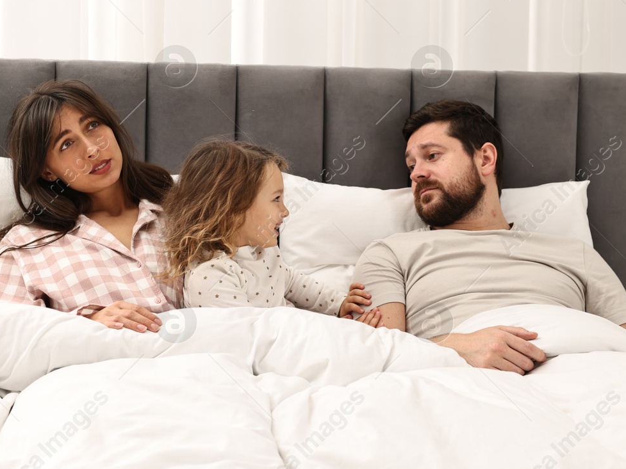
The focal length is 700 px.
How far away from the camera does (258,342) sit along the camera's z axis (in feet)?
3.59

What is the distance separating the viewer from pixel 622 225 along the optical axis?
72.2 inches

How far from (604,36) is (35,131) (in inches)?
64.0

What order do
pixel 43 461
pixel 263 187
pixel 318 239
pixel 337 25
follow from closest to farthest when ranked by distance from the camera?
pixel 43 461 < pixel 263 187 < pixel 318 239 < pixel 337 25

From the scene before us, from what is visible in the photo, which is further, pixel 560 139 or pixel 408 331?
pixel 560 139

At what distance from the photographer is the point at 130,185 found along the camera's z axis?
5.09 feet

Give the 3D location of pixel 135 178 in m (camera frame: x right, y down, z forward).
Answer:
(-0.40, -0.12, 1.56)

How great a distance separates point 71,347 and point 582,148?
4.61 ft

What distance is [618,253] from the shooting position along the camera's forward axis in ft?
6.03

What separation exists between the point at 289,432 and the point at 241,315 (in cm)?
32

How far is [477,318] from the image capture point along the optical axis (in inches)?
52.8

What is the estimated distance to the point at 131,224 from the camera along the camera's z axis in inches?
59.0

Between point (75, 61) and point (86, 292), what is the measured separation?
2.09 ft

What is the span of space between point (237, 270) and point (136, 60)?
866 mm

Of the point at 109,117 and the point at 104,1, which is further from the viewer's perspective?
the point at 104,1

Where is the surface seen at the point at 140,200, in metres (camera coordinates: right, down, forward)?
(-0.39, -0.08, 1.55)

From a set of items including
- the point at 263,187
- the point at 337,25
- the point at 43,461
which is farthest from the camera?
the point at 337,25

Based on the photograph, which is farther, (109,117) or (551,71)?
(551,71)

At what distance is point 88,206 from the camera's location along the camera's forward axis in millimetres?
1513

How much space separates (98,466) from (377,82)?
1284 mm

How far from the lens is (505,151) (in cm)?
182

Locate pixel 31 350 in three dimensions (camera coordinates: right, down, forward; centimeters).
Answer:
(-41, 17, 102)

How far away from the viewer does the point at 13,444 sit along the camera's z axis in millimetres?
817
